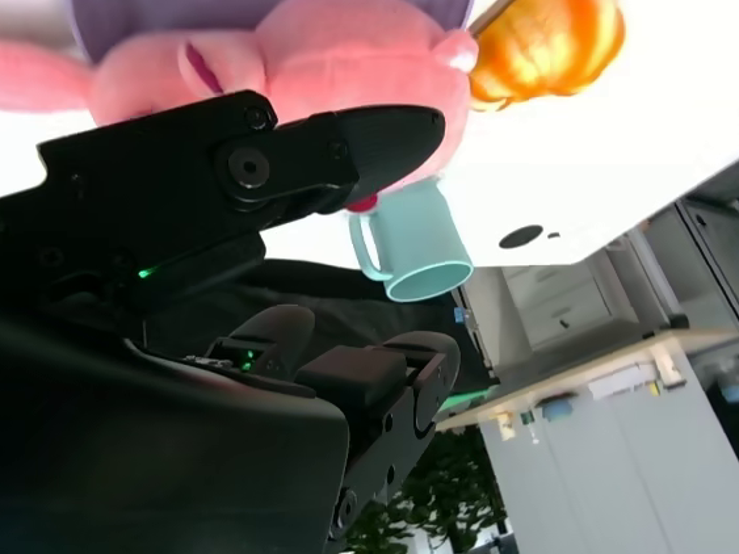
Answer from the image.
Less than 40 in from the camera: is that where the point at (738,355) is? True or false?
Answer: false
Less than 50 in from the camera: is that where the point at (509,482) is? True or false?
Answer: false
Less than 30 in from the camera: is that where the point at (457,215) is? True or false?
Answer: true
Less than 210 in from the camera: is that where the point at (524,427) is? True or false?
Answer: true
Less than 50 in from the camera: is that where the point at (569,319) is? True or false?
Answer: false
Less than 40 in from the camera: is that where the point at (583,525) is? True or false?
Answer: false
